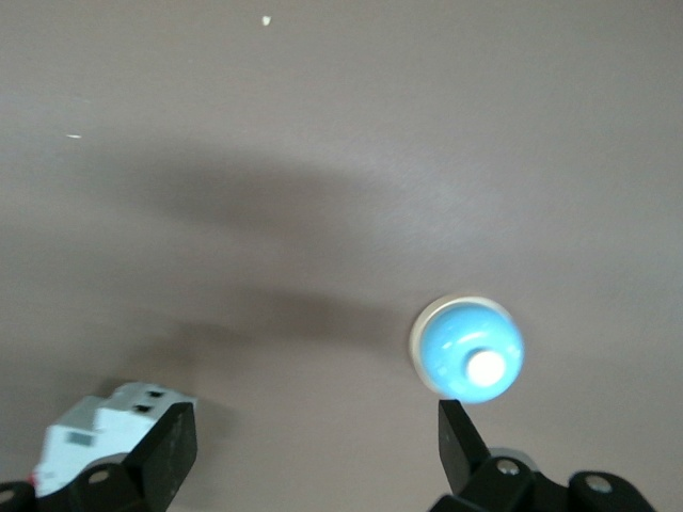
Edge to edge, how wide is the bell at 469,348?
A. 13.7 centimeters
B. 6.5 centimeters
B. 6.5 centimeters

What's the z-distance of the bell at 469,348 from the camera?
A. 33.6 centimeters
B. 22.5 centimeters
B. 22.5 centimeters

